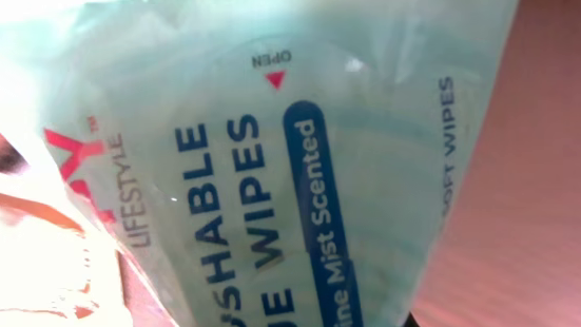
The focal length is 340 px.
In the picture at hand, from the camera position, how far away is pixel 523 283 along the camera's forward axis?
15.1 cm

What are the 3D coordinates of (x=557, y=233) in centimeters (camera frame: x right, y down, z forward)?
(11.1, 2.9, 14.0)

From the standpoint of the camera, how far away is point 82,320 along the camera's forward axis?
172 millimetres

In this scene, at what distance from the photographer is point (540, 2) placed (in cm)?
10.4

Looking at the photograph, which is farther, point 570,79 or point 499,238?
point 499,238

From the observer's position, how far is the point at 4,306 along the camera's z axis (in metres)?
0.161

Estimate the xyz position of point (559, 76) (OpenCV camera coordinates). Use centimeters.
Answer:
(9.1, -3.0, 11.3)

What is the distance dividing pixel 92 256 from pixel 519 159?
18.1cm

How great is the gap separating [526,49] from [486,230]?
2.86 inches

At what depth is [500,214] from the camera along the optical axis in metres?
0.137

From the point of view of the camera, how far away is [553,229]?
13.9cm

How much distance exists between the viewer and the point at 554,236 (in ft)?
0.460

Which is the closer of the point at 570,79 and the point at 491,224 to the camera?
the point at 570,79

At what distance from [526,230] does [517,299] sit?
3.9cm

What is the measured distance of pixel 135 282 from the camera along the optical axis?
16.3cm

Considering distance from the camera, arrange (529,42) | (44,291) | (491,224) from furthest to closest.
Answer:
(44,291) > (491,224) > (529,42)

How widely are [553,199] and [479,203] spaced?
1.13 inches

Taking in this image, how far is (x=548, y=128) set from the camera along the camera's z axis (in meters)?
0.121

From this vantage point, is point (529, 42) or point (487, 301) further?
point (487, 301)

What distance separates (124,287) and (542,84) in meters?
0.193

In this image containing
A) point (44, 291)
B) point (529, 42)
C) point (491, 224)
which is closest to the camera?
point (529, 42)

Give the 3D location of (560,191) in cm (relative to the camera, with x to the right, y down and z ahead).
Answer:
(10.6, 1.1, 13.1)
